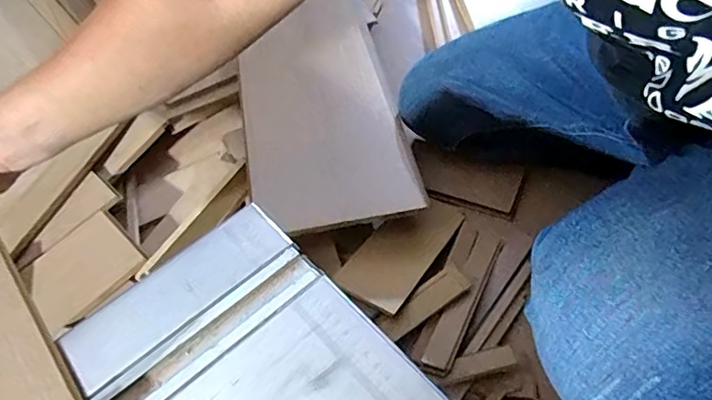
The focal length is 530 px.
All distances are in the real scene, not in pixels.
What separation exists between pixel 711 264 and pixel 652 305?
3.0 cm

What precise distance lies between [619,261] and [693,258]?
29 millimetres

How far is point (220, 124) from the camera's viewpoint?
892 mm

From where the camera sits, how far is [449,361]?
0.564m

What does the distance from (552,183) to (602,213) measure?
1.565 ft

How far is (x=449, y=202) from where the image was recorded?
730 mm

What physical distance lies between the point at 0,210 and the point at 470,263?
1.946 feet

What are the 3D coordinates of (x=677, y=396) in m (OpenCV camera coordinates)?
(0.140, 0.085, 0.231)

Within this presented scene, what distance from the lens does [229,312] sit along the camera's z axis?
0.367m

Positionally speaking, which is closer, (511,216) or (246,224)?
(246,224)

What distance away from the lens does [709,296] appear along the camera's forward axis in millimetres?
222

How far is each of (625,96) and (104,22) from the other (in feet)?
1.430

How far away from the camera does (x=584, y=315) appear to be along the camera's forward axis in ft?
0.816

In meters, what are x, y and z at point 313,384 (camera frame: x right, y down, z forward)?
(-0.026, 0.114, 0.328)

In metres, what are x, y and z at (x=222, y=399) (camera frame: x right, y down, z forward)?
(-0.082, 0.123, 0.328)

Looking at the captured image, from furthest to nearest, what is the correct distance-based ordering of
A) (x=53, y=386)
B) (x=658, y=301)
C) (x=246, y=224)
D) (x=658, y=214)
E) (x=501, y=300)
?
(x=501, y=300), (x=246, y=224), (x=53, y=386), (x=658, y=214), (x=658, y=301)

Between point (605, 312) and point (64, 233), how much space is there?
2.307ft

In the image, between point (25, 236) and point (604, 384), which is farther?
point (25, 236)

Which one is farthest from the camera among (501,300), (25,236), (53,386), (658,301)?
(25,236)

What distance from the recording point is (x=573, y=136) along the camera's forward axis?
627mm

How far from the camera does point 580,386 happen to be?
0.851ft

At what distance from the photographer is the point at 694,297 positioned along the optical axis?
223 millimetres

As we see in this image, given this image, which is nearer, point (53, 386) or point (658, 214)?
point (658, 214)
